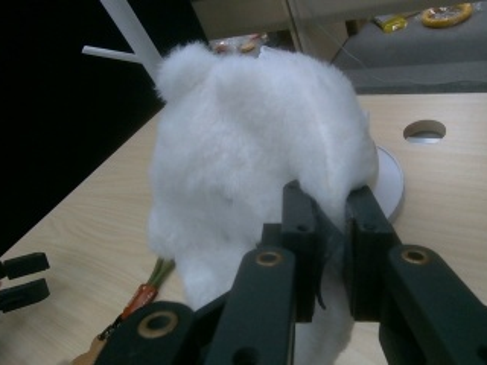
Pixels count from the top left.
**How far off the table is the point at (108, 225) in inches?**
It's 0 inches up.

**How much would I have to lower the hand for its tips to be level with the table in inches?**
The tips are 8 inches up.

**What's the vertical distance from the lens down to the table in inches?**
The camera is at 11 inches.

